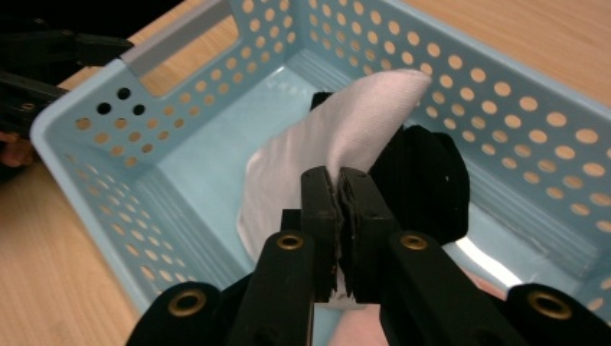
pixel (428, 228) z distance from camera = 8 inches.
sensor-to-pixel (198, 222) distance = 9 inches.
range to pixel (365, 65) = 9 inches.
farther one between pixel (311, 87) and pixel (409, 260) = Pixel (311, 87).
